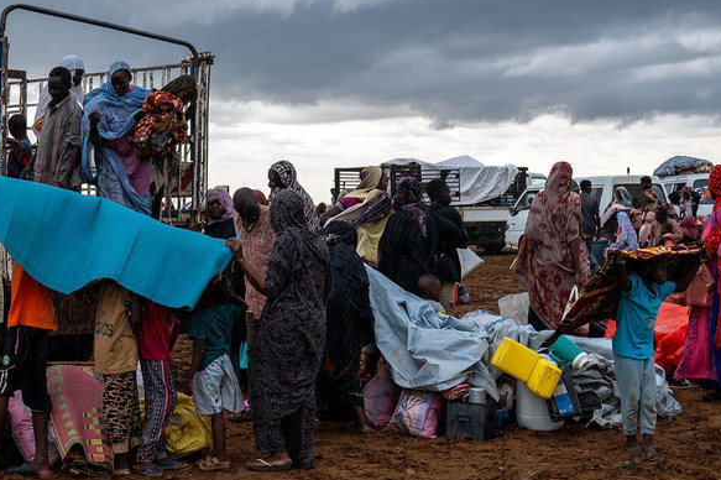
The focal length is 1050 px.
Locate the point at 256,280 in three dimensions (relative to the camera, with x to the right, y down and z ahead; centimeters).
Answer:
(-62, 24, 626)

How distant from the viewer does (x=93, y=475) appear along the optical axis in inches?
243

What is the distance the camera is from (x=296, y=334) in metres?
6.38

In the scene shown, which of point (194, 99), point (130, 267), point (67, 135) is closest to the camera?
point (130, 267)

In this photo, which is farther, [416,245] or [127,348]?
[416,245]

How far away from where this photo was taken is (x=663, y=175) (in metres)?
34.6

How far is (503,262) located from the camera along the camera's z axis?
82.8ft

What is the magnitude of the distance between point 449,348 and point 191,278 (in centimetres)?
233

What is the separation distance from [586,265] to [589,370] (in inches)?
80.0

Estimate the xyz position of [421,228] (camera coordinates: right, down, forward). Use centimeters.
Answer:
(50, -10, 873)

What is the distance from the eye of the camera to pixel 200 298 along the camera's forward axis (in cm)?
627

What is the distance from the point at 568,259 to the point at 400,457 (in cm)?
338

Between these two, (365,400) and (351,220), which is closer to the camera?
(365,400)

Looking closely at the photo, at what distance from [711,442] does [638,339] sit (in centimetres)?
125

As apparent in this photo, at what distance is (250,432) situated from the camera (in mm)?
7810

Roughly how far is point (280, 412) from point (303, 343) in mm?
448

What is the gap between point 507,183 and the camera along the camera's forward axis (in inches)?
1230

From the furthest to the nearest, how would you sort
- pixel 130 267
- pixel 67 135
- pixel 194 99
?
1. pixel 194 99
2. pixel 67 135
3. pixel 130 267

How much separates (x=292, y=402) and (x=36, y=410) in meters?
1.51

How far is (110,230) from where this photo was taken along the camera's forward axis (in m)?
5.94

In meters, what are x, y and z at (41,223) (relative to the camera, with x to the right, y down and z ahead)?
(-1.79, -0.09, 5.85)

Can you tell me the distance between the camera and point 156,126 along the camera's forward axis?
7.31 meters

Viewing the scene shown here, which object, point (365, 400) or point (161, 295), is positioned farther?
point (365, 400)
